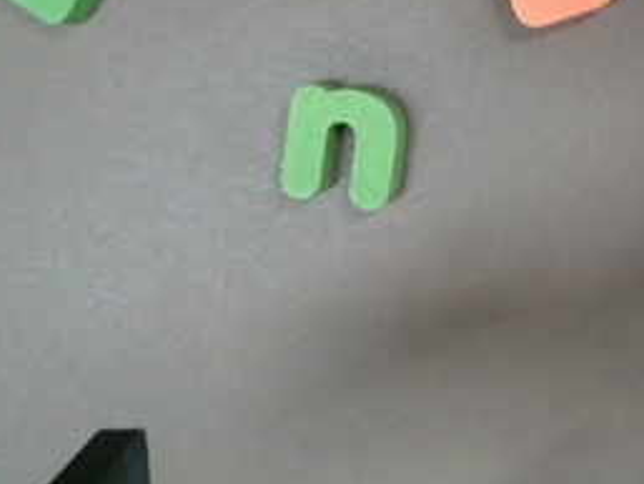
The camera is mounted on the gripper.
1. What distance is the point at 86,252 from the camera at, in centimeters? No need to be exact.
Estimated at 23 cm.
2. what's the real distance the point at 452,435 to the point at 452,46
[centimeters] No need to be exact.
roughly 8 cm
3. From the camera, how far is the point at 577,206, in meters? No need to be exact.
I'd say 0.20 m.
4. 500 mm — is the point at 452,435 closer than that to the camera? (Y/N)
Y
